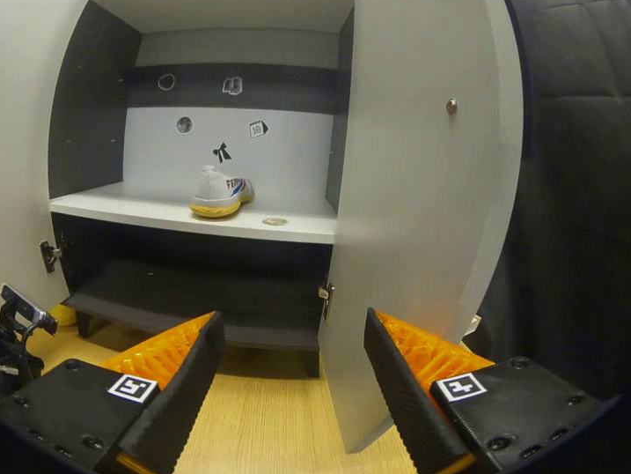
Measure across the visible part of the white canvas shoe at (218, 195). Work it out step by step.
Actual span ≈ 6.8 cm
Edges: (196, 187), (241, 204)
Span in pixels = sqrt((241 - 196)^2 + (204 - 187)^2) = 48 px
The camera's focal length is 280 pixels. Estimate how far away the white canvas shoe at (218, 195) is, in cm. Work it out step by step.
Depth = focal length * actual span / span in pixels = 280 * 6.8 / 48 = 39.7 cm
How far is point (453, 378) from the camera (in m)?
0.06
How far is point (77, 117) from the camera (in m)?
0.37
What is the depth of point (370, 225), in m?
0.23
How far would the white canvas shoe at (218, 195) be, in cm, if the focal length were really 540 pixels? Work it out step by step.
Depth = focal length * actual span / span in pixels = 540 * 6.8 / 48 = 76.5 cm
